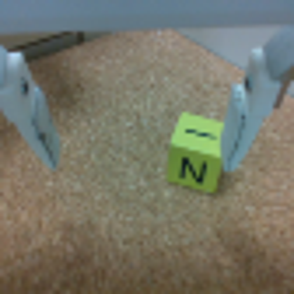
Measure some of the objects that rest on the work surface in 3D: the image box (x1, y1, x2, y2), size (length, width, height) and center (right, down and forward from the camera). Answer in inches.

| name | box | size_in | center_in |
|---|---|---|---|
| green letter cube | [168, 112, 224, 192] | [1.4, 1.4, 1.4] | [1.3, 0.2, 9.8] |

